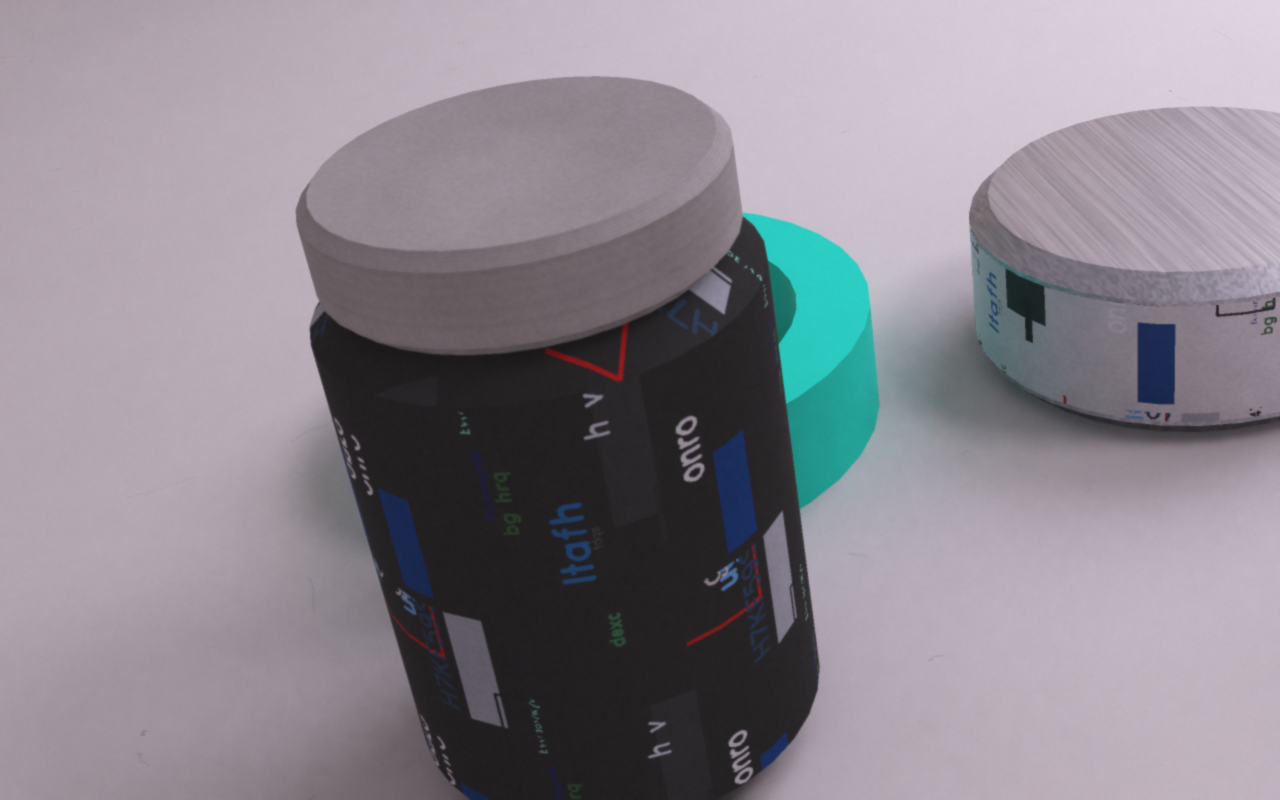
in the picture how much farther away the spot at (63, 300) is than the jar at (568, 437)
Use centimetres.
about 24.3 cm

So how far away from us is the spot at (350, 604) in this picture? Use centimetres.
about 32.1 cm

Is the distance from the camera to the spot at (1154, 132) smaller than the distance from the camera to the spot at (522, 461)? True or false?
false

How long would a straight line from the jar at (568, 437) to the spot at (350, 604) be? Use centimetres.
about 11.9 cm

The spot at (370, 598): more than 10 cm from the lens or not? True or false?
true

